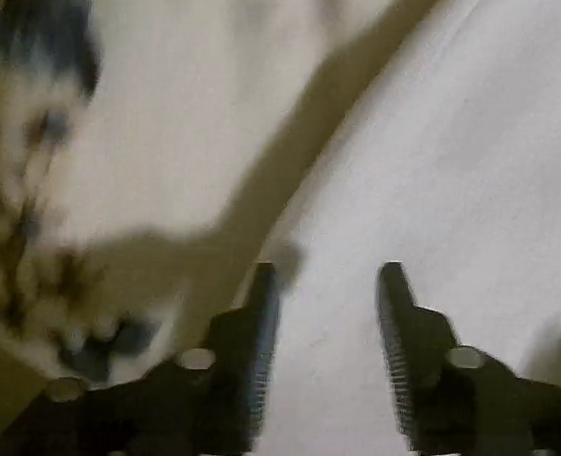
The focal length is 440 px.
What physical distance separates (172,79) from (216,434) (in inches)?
5.42

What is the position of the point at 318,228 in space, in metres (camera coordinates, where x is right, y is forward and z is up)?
(0.014, 0.166, 0.000)

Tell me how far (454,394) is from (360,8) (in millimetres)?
159

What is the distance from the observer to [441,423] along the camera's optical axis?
7.1cm

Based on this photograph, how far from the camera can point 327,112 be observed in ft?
0.60

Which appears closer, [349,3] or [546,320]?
[349,3]

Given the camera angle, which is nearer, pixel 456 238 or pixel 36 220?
pixel 36 220

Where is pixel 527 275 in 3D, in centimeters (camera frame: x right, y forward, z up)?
(13.3, 21.2, -3.0)

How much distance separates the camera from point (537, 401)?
0.07 meters

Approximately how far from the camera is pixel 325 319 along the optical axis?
0.18 metres

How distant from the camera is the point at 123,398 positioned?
0.08 m

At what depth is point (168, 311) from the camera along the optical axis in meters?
0.18

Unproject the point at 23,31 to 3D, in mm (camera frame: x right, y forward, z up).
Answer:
(-110, 148, 76)

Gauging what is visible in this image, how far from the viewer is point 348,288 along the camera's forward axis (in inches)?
7.07

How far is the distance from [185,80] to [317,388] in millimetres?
145

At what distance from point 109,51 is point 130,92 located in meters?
0.02

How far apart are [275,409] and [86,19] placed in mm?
186

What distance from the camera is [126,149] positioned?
16.9 centimetres

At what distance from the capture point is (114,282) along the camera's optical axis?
6.97 inches

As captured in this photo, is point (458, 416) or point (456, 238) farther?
point (456, 238)

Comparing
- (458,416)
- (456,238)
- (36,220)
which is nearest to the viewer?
(458,416)

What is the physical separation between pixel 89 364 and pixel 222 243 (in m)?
0.08

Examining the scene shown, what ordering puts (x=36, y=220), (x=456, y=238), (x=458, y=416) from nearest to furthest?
(x=458, y=416), (x=36, y=220), (x=456, y=238)
